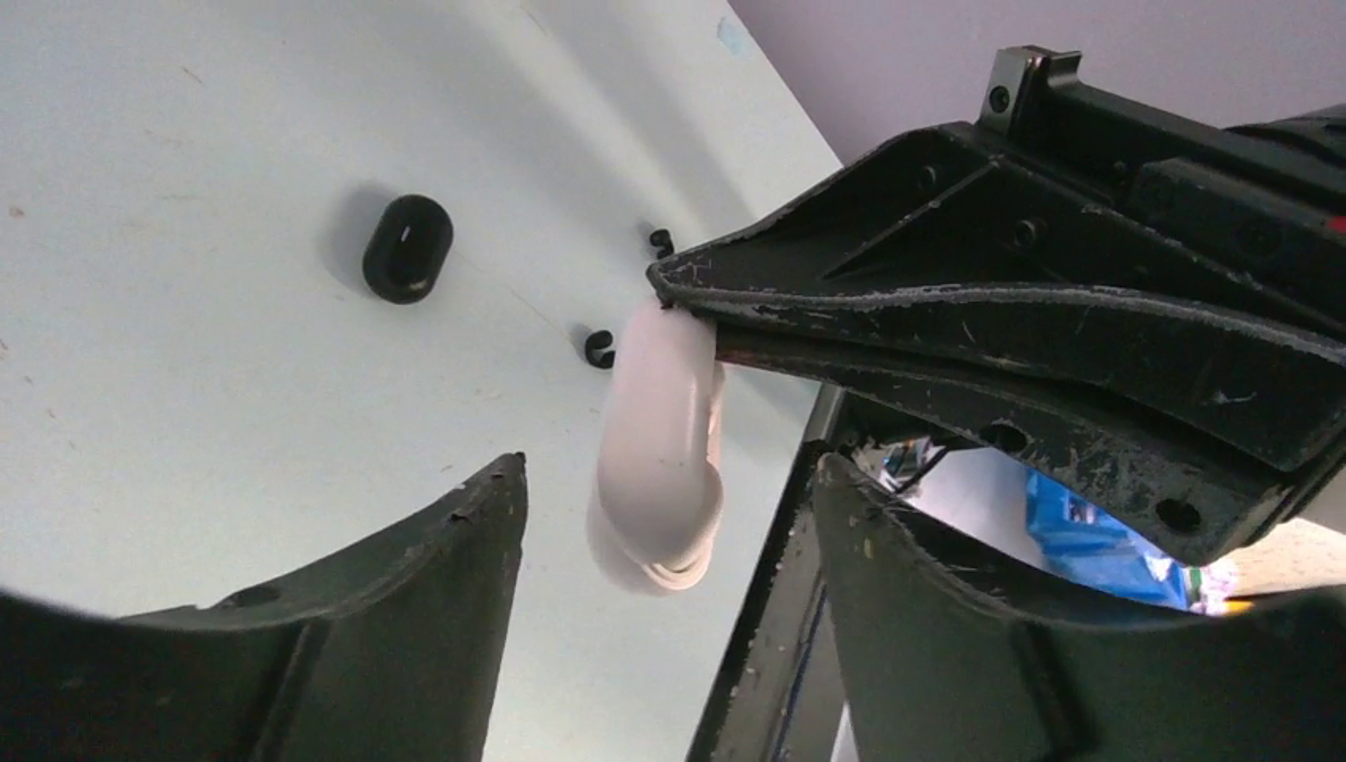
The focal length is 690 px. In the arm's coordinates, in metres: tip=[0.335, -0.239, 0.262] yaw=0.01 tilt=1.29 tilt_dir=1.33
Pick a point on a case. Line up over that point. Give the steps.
Case: pixel (654, 478)
Going straight down, the gripper lands at: (670, 469)
Offset right in the picture ≈ -0.013 m
Offset up in the picture ≈ -0.006 m
Picture right, in the arm's axes = (cos(yaw), sin(yaw)) = (cos(0.01), sin(0.01)) = (1.000, 0.010)
Picture up, in the arm's axes = (-sin(yaw), cos(yaw)) = (-0.010, 1.000)
Move = offset right · picture right + offset up · picture up = -0.013 · (1.000, 0.010) + (-0.006) · (-0.010, 1.000) = (-0.013, -0.006) m
Goal = tip + move = (0.335, -0.239) + (-0.013, -0.006) = (0.322, -0.245) m
Length of the move = √((-0.013)² + (-0.006)²) = 0.014 m
Lined up before the move (within 0.02 m)? 0.014 < 0.02, so yes
